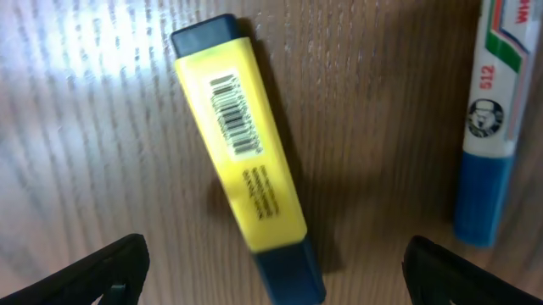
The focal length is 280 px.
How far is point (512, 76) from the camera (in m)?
0.09
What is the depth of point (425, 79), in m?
0.10
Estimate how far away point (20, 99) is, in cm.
10.2
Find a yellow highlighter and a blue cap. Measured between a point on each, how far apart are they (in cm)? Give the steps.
Yellow highlighter: at (242, 161), depth: about 9.3 cm
Blue cap: at (484, 199), depth: about 10.1 cm
Gap across the image: about 9.0 cm
Depth gap = 10.1 - 9.3 = 0.8 cm
Straight-line distance = sqrt(gap across the image^2 + depth gap^2) = sqrt(9.0^2 + 0.8^2) = 9.0 cm
